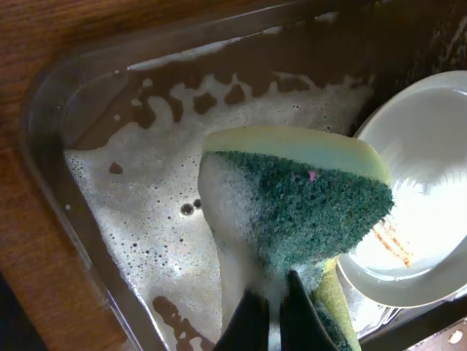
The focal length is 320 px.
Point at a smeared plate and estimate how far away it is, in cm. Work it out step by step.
Pixel: (449, 133)
Edges: (425, 304), (455, 71)
Size in the image = √((455 − 425)² + (304 − 71)²) = 235 px
Physical size ≈ 19.5 cm
Distance = focal length × physical size ÷ size in the image = 320 × 19.5 ÷ 235 = 26.6 cm
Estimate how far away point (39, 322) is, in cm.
19.5
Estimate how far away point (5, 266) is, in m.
0.181
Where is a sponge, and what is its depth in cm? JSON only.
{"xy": [295, 193], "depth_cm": 8.8}
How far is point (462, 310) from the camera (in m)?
0.307
